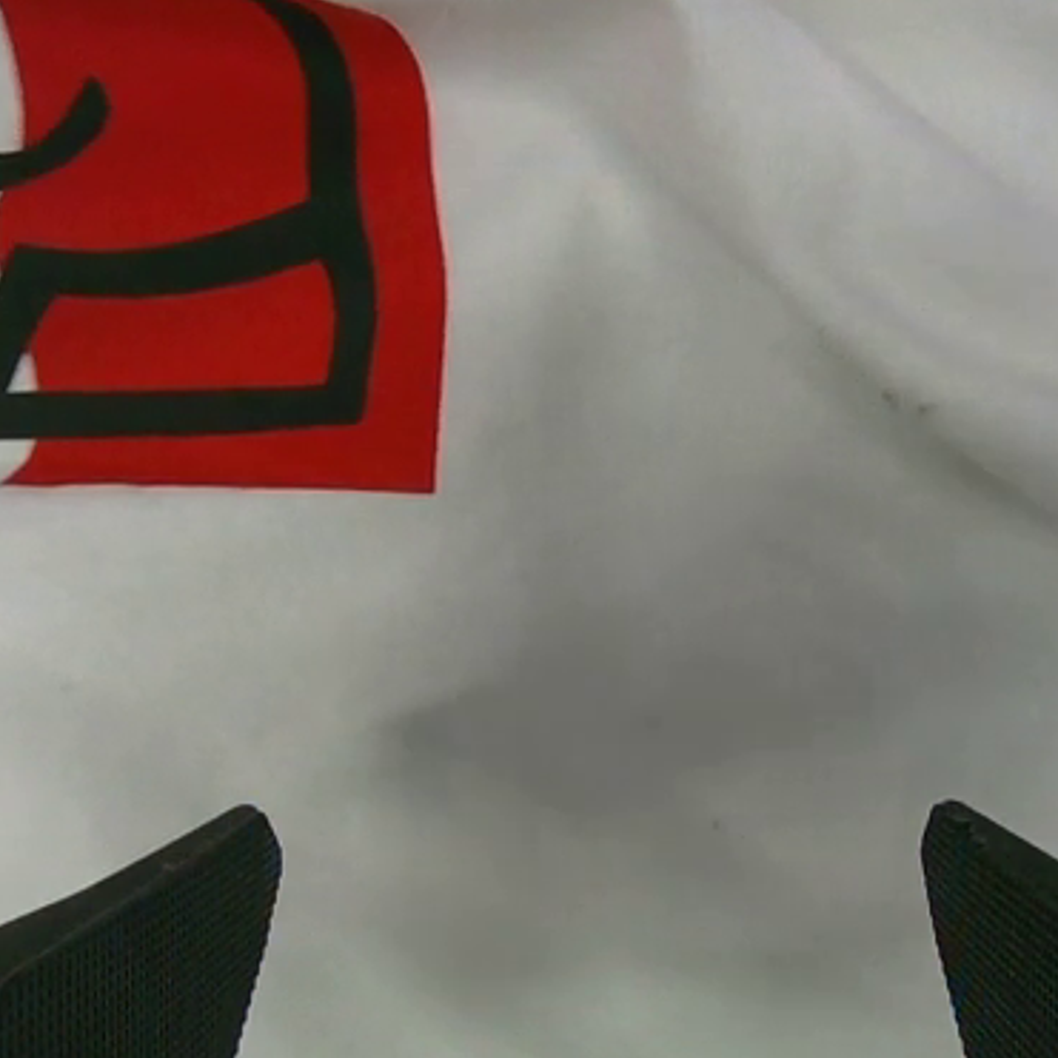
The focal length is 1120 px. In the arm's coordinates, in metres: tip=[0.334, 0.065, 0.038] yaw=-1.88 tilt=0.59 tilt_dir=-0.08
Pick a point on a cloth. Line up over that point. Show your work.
Cloth: pixel (817, 417)
Spot straight below the gripper: (622, 763)
Offset right in the image ~ 0.028 m
Offset up in the image ~ 0.052 m
Image right, in the arm's axes = (cos(yaw), sin(yaw)) = (cos(-1.88), sin(-1.88)) = (-0.304, -0.953)
Image up, in the arm's axes = (-sin(yaw), cos(yaw)) = (0.953, -0.304)
Move = offset right * image right + offset up * image up = 0.028 * (-0.304, -0.953) + 0.052 * (0.953, -0.304) = (0.041, -0.042) m
Target = tip + move = (0.334, 0.065) + (0.041, -0.042) = (0.375, 0.023) m
Length of the move = sqrt(0.041**2 + (-0.042)**2) = 0.059 m
Lined up to begin with (within 0.02 m)? 0.059 >= 0.02, so no
